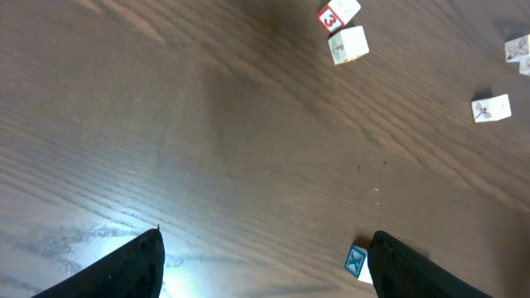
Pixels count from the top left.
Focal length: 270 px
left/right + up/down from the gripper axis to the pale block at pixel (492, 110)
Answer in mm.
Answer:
The gripper should go 296 millimeters right and 36 millimeters down.
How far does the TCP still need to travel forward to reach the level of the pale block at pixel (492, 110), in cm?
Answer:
Roughly 26.8 centimeters.
